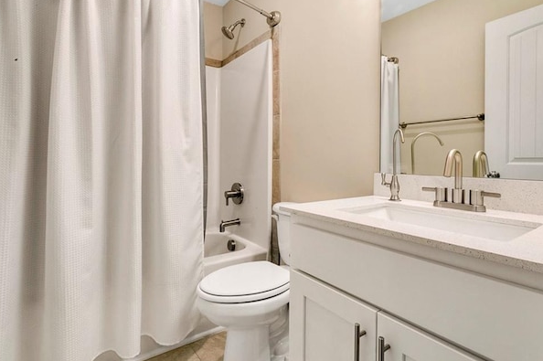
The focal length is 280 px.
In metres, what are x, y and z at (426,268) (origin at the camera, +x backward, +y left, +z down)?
(-0.61, -0.33, 0.19)

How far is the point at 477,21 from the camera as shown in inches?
39.5

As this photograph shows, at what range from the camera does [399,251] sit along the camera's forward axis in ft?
2.17

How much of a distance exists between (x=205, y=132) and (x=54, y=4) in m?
0.83

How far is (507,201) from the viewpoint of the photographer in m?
0.92

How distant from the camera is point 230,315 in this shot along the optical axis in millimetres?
1162

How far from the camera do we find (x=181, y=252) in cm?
141

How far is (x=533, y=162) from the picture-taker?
885 millimetres

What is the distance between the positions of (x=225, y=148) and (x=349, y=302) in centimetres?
183

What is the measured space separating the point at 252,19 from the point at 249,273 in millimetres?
1746

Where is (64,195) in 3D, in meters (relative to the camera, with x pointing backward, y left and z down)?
(-1.14, 0.83, 0.06)

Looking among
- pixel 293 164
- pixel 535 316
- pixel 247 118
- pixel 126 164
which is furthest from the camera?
pixel 247 118

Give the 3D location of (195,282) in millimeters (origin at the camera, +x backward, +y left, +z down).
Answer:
(-1460, 390, 524)

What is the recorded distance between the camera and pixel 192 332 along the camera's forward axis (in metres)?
1.59

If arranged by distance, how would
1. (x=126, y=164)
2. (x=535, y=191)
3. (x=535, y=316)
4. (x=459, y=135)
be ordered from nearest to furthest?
(x=535, y=316)
(x=535, y=191)
(x=459, y=135)
(x=126, y=164)

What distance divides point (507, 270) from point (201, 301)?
1.08m

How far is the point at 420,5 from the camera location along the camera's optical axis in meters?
1.18

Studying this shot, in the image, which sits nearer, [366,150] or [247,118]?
[366,150]

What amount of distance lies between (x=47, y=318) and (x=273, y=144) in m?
1.39

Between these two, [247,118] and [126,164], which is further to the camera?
[247,118]

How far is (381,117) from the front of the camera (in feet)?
4.40

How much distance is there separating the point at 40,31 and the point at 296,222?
1.32 m

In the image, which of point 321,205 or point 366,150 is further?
point 366,150
